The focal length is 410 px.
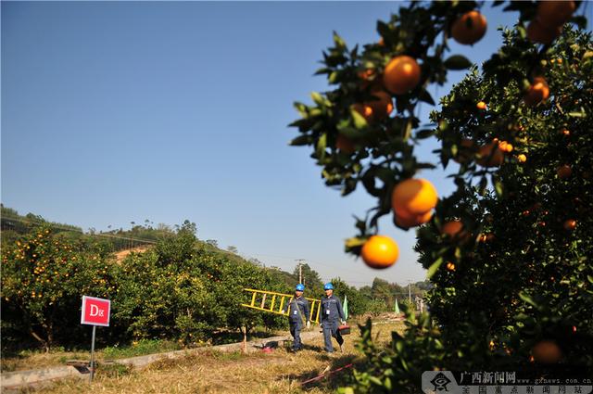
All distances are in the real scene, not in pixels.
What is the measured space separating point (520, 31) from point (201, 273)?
13968mm

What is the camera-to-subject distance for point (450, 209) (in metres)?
2.06

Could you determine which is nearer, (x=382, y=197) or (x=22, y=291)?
(x=382, y=197)

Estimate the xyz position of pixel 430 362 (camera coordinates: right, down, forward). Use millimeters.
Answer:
(650, 806, 1983)

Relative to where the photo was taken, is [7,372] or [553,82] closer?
[553,82]

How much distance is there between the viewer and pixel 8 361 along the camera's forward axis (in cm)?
914

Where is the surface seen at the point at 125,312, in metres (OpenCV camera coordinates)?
(-5.06, 3.43, 12.09)

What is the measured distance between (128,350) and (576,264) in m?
11.3

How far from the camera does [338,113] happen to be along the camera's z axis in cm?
182

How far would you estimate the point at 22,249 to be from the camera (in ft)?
35.4

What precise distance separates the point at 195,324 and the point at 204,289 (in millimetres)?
1104

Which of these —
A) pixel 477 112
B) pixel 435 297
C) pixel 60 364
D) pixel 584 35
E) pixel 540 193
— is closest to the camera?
pixel 477 112

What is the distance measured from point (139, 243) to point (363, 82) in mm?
75561

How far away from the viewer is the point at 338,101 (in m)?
1.85

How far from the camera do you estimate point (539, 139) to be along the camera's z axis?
3.45 metres

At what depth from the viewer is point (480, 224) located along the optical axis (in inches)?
83.3

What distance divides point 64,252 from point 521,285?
1173 cm

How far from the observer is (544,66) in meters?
2.82

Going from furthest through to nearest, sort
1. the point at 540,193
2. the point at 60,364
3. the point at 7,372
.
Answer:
the point at 60,364 > the point at 7,372 > the point at 540,193

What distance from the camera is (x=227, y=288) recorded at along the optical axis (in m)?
12.8

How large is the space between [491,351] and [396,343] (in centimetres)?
65

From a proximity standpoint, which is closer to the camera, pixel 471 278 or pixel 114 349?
pixel 471 278

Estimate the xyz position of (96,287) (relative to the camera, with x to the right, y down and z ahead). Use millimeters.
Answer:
(-5743, 2612, 11742)
